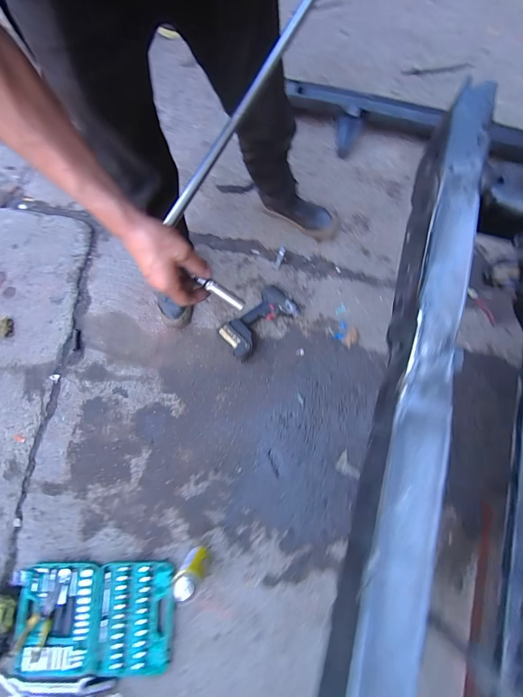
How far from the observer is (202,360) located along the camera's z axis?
3.370ft

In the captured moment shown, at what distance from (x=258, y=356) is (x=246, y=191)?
1.906 ft

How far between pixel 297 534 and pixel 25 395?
0.911 metres

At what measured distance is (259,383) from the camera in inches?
39.71

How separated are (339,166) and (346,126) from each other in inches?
5.18

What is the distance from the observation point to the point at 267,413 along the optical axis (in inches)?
38.82

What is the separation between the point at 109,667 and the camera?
820 mm

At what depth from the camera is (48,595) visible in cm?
84.8

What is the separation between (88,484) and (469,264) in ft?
3.429

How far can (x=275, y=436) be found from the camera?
968 millimetres

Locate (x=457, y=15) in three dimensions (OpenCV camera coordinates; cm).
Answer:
(78.3, -132.8, 130.6)

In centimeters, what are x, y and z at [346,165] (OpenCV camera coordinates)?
(30.2, -65.0, 116.2)

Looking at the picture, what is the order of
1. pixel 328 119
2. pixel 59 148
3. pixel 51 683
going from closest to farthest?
1. pixel 59 148
2. pixel 51 683
3. pixel 328 119

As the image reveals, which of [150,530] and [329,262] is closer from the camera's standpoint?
[150,530]

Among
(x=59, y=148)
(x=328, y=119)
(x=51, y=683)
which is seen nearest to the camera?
(x=59, y=148)

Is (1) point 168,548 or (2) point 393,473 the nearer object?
(2) point 393,473

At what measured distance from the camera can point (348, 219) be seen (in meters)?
1.122

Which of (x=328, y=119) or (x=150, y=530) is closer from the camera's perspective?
(x=150, y=530)

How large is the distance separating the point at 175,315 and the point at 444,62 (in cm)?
144.1

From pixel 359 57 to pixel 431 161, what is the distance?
1.275 m

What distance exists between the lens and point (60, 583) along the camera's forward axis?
85.7 centimetres

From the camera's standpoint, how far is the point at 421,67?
4.113 feet

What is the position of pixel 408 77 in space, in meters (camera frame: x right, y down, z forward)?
(0.576, -1.060, 1.283)
